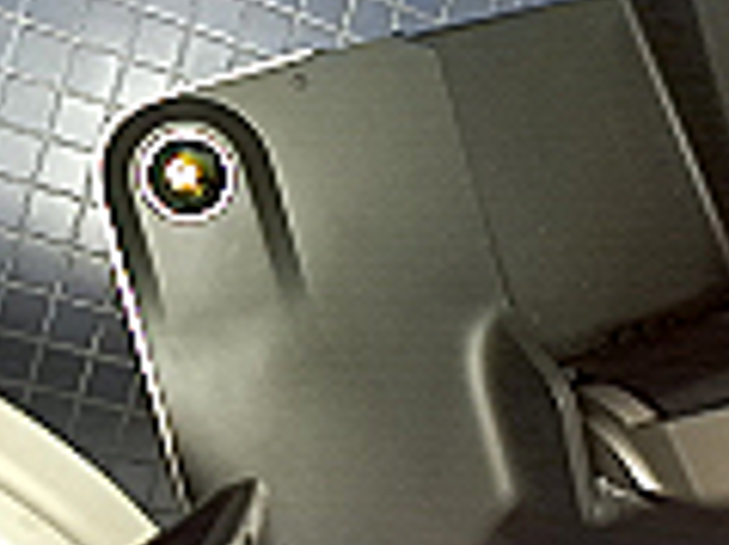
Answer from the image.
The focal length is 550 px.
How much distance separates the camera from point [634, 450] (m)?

0.294 m

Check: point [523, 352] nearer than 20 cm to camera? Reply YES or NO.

NO

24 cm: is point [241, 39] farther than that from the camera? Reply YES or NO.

YES

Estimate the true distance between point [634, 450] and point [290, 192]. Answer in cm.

24.0 cm

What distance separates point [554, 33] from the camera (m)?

0.434 m

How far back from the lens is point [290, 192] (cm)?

33.6 cm

